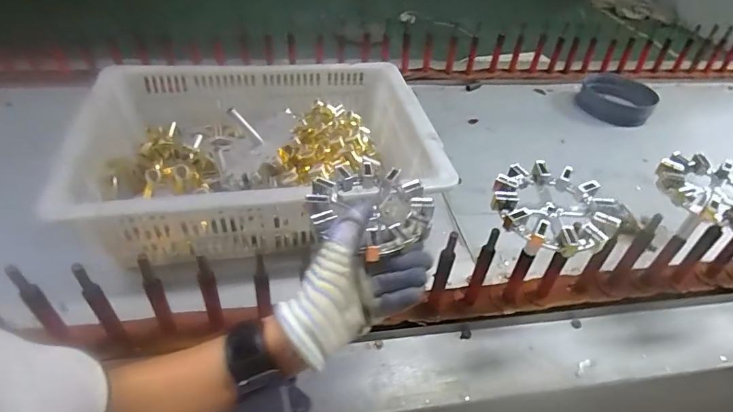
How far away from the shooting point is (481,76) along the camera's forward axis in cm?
107.4

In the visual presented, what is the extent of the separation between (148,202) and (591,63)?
108.7 centimetres

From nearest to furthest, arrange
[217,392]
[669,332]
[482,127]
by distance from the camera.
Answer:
1. [217,392]
2. [669,332]
3. [482,127]

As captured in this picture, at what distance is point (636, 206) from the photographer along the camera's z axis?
0.824 meters

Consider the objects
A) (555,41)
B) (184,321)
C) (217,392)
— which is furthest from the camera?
(555,41)

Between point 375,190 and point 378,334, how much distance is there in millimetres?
185

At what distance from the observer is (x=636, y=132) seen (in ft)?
3.229

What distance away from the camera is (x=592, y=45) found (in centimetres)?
108.3

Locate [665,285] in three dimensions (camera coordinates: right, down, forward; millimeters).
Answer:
(414, 111, 623)

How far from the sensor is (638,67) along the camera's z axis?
1.158 meters

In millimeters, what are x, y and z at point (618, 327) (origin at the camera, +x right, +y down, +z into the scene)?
(330, 159, 591)

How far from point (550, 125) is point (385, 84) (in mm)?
401

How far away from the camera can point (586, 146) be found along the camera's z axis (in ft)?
3.081

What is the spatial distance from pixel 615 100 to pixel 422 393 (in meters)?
0.836

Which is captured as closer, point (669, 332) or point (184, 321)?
point (184, 321)

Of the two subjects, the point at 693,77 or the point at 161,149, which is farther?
the point at 693,77

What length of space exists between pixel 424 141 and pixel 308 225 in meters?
0.214

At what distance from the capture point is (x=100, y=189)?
57.6 cm

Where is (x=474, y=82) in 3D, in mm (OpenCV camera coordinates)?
(256, -294, 1072)

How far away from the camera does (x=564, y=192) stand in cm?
50.6

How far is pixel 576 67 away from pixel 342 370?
3.231 feet

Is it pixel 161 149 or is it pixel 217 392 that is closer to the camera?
pixel 217 392

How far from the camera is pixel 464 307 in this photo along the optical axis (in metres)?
0.570
